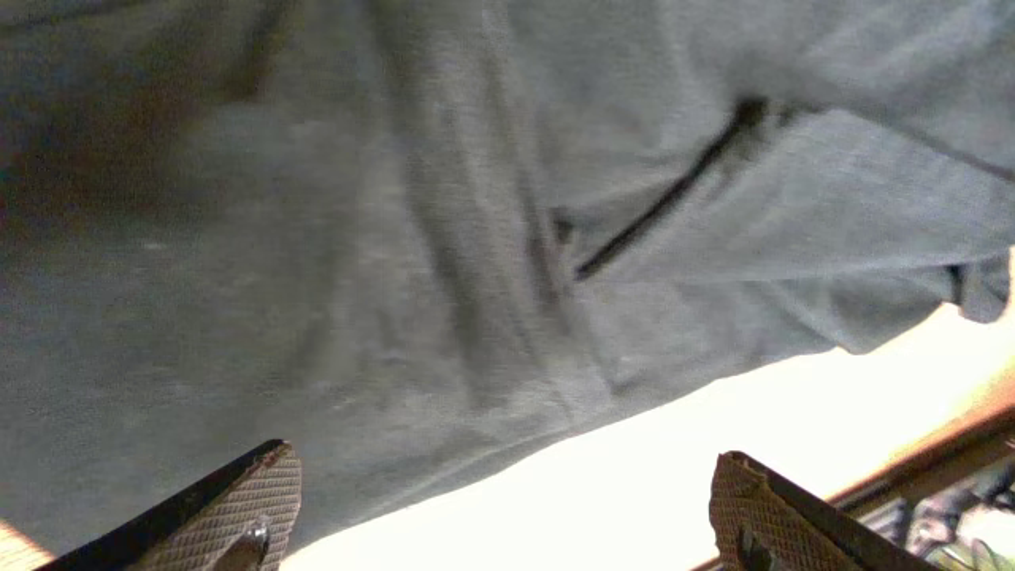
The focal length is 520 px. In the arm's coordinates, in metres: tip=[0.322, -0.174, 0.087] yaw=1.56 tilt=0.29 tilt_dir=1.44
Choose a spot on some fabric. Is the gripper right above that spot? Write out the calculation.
Fabric: at (409, 230)
Going straight down, the gripper lands at: (429, 265)
Gap right in the picture ~ -0.006 m
Gap up in the picture ~ 0.013 m
Picture right, in the arm's axes = (cos(yaw), sin(yaw)) = (cos(1.56), sin(1.56)) = (0.011, 1.000)
Picture up, in the arm's axes = (-sin(yaw), cos(yaw)) = (-1.000, 0.011)
Move = gap right * picture right + gap up * picture up = -0.006 * (0.011, 1.000) + 0.013 * (-1.000, 0.011) = (-0.013, -0.006) m
Target = tip + move = (0.322, -0.174) + (-0.013, -0.006) = (0.309, -0.180) m
Length of the move = sqrt((-0.013)**2 + (-0.006)**2) = 0.014 m
Lined up (within 0.02 m)? 0.014 < 0.02, so yes
